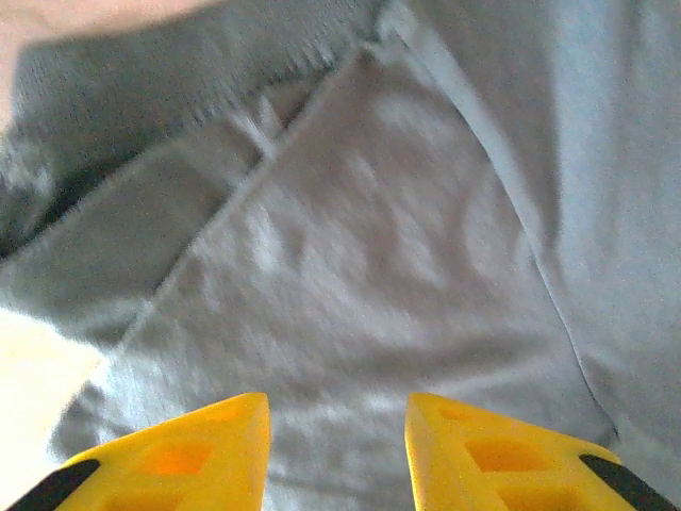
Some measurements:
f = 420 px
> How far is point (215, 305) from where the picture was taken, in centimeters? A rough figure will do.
15cm.
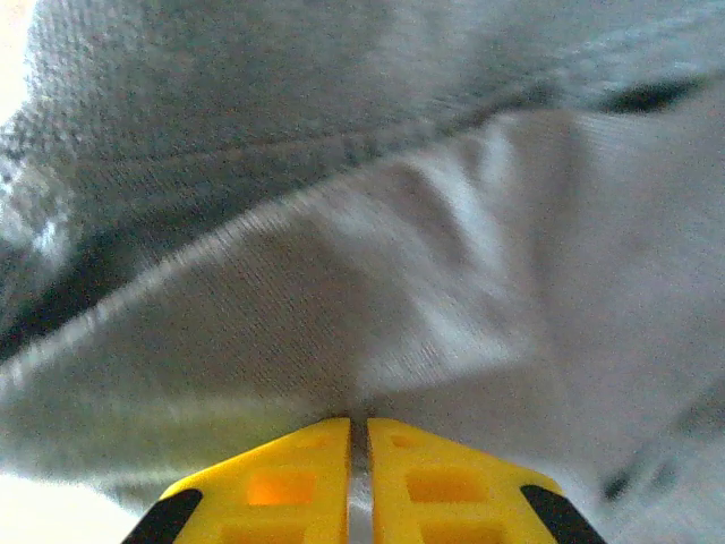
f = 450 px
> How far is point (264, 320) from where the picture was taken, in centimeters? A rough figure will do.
8cm.
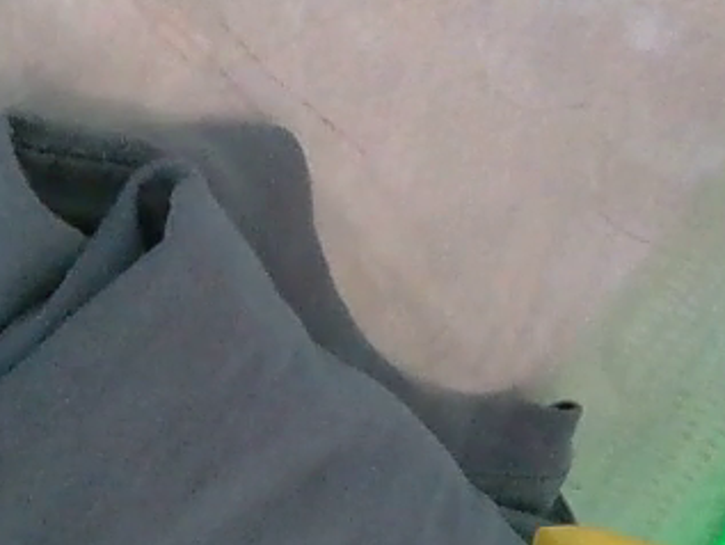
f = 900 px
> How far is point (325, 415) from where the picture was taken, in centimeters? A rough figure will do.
17cm.
